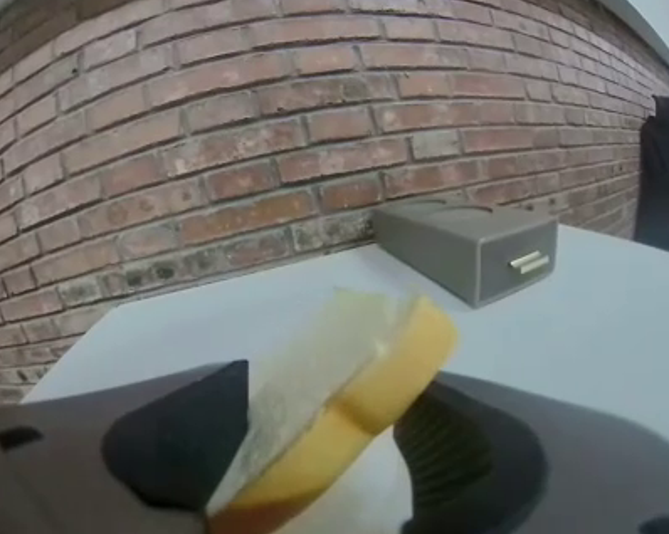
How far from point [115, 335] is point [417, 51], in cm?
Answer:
approx. 67.7cm
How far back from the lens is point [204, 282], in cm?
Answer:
approx. 40.9cm
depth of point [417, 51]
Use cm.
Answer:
approx. 36.1cm
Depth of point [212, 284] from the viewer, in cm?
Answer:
approx. 40.2cm
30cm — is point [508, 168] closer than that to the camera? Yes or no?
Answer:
no
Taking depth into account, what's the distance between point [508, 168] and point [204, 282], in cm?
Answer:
approx. 66.5cm
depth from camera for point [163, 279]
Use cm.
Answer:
approx. 38.9cm
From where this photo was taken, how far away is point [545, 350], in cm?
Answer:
approx. 15.6cm
